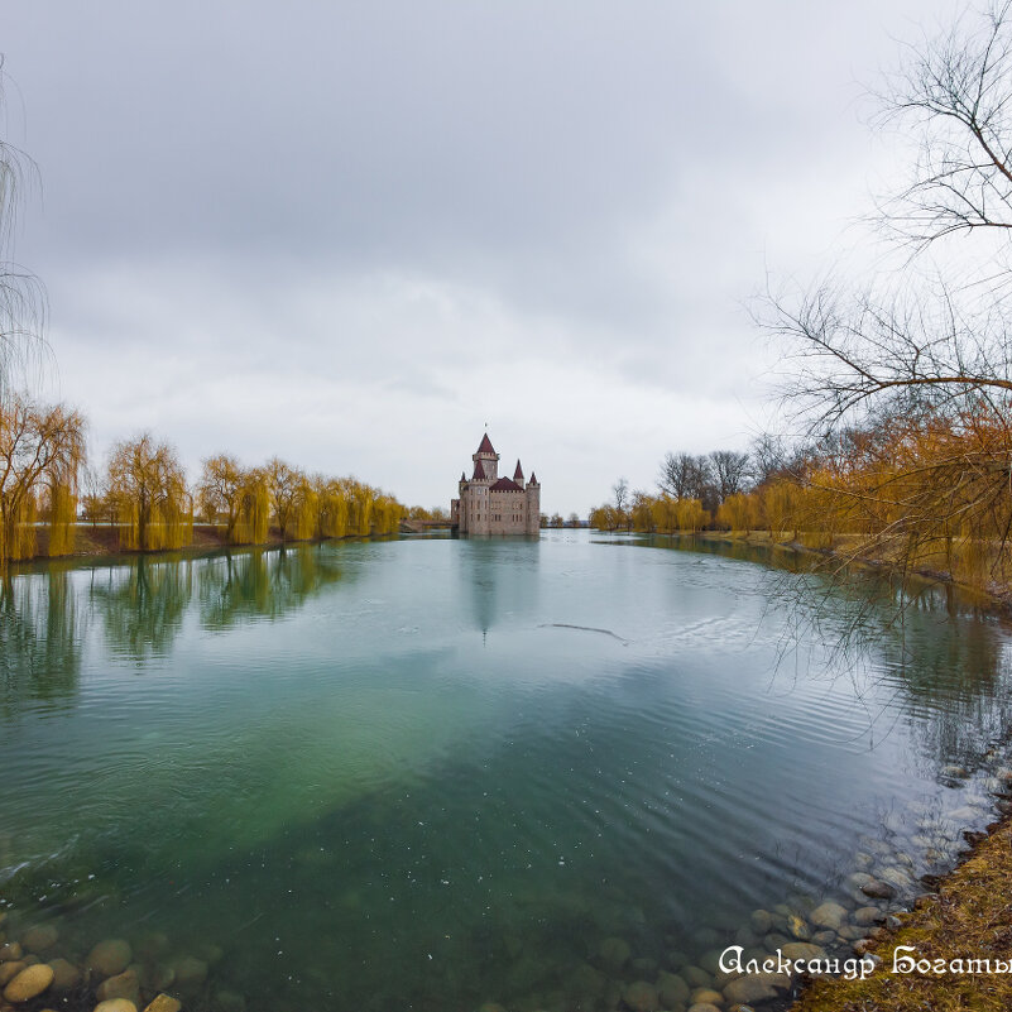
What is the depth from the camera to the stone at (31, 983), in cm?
306.8
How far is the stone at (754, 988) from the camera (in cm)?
311.1
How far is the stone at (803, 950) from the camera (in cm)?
337.9
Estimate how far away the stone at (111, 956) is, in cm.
333.6
